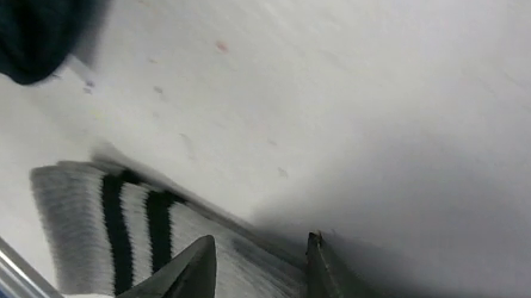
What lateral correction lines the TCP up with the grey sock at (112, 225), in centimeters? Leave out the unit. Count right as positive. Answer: -6
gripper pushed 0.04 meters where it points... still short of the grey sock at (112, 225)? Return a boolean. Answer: false
